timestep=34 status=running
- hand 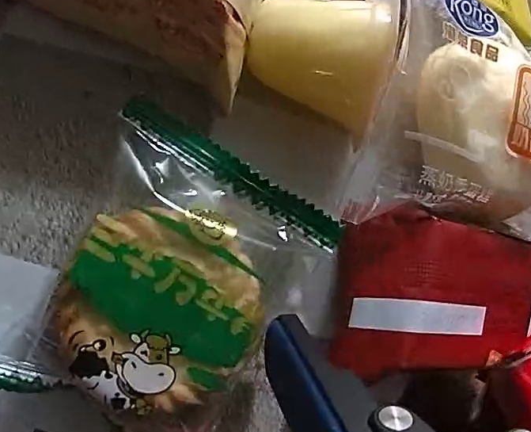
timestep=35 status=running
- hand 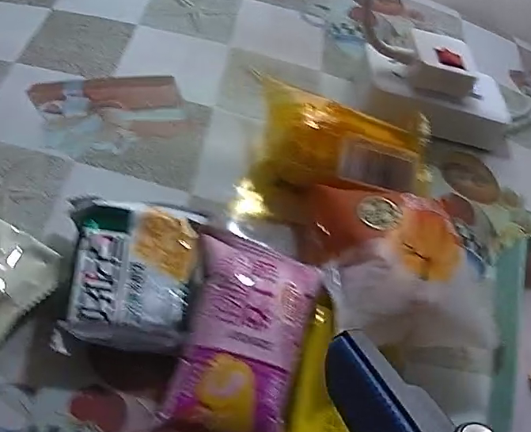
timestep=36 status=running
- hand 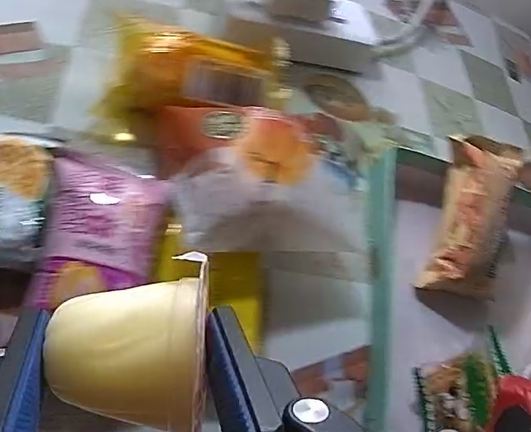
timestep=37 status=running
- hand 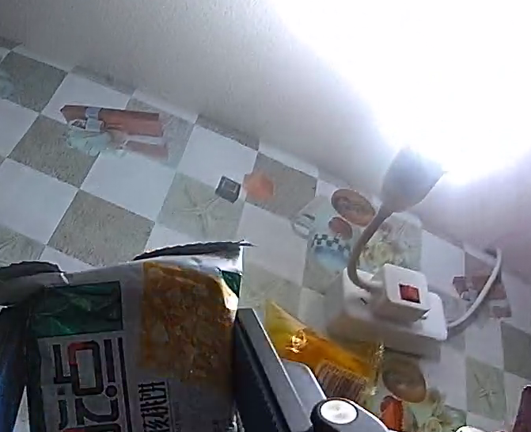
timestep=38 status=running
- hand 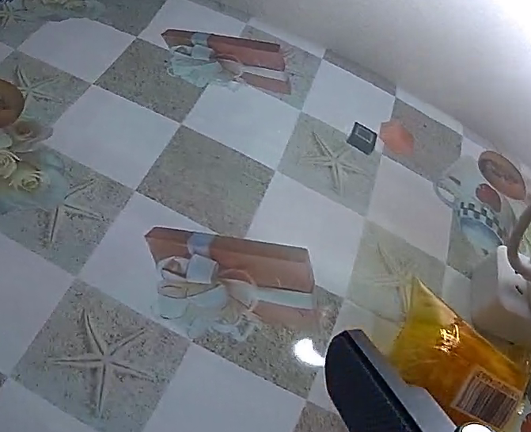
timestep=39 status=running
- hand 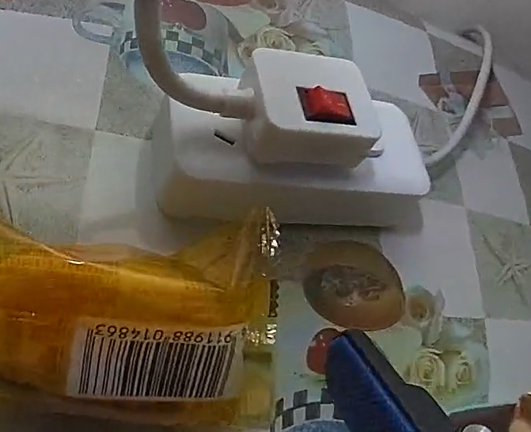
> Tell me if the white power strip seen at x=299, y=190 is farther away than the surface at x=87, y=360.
yes
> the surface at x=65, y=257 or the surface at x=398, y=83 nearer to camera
the surface at x=65, y=257
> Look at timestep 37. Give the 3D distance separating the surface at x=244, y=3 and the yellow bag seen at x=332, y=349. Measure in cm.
28.5 cm
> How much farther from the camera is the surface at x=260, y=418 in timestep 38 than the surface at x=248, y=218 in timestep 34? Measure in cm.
9.5 cm
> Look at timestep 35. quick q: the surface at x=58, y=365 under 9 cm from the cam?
no
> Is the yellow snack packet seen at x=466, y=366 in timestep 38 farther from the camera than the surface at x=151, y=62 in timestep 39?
yes
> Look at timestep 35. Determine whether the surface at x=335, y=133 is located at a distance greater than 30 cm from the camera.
no
